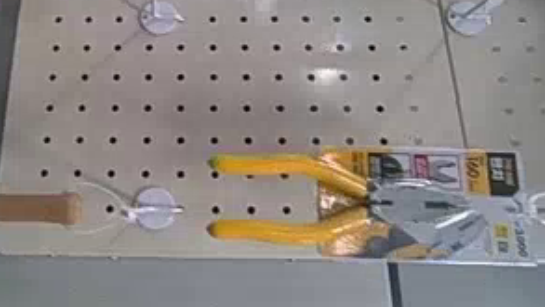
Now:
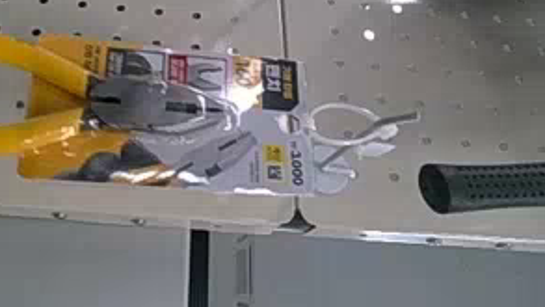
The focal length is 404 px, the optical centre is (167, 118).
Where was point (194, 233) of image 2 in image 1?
[390, 265]
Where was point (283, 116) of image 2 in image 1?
[507, 201]
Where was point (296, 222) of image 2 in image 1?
hidden
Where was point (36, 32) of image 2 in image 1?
[246, 108]
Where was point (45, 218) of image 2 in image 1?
[276, 259]
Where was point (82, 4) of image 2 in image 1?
[277, 76]
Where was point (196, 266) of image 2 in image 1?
[392, 287]
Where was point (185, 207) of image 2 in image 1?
hidden
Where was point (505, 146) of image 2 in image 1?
out of view
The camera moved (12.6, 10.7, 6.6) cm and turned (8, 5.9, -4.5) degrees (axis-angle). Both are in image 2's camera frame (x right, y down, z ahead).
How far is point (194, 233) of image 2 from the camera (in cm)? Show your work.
Same point in image 1: (390, 265)
Lens distortion: small
Corrected for the turn = (390, 265) rotated by (-8, -5.9, 4.5) degrees = (336, 340)
Disparity in x = 336 - 194 = 142 px
Pixels from centre = 336 - 167 = 169 px
Depth = (focal length × move right - pixels from centre × move ahead) / disparity = (404 × 12.6 - 169 × 6.6) / 142 = (5090.4 - 1115.4) / 142 = 3975 / 142 = 28.0 cm
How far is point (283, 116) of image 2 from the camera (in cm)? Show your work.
Same point in image 1: (507, 201)
Lens distortion: small
Corrected for the turn = (507, 201) rotated by (-8, -5.9, 4.5) degrees = (444, 277)
Disparity in x = 444 - 283 = 161 px
Pixels from centre = 444 - 167 = 277 px
Depth = (focal length × move right - pixels from centre × move ahead) / disparity = (404 × 12.6 - 277 × 6.6) / 161 = (5090.4 - 1828.2) / 161 = 3262.2 / 161 = 20.3 cm
